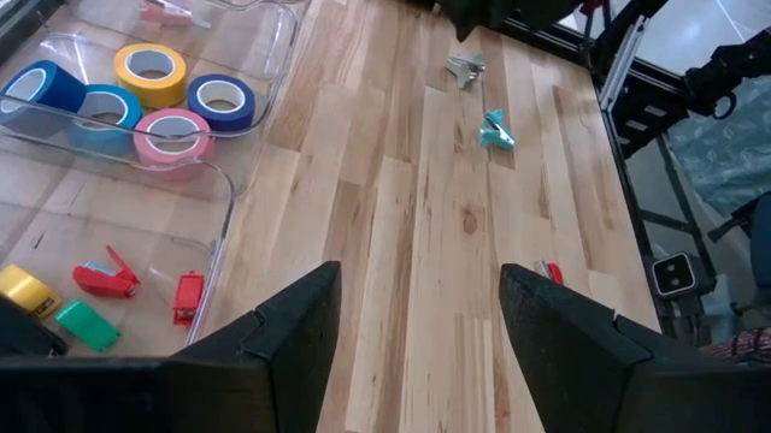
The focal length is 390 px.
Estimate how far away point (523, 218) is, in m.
0.477
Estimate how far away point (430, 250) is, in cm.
40.9
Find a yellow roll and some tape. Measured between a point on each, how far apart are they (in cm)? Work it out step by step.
Yellow roll: pixel (140, 58), depth ≈ 37.5 cm
Tape: pixel (212, 88), depth ≈ 38.4 cm
Offset in the image plane ≈ 7.2 cm
Depth offset = 38.4 - 37.5 = 0.9 cm
Straight-line distance = sqrt(offset in the image plane^2 + depth offset^2) = sqrt(7.2^2 + 0.9^2) = 7.3 cm
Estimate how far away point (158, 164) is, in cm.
33.8
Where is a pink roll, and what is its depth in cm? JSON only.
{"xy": [172, 120], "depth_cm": 35.2}
